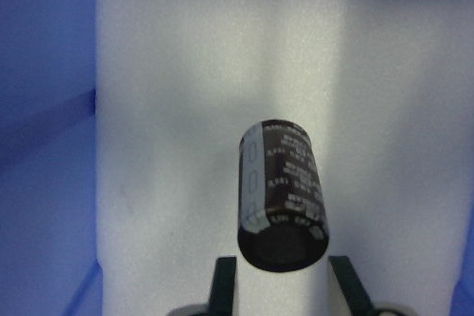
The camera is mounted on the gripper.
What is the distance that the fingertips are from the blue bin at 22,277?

3.5in.

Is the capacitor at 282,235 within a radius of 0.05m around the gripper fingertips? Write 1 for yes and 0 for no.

1

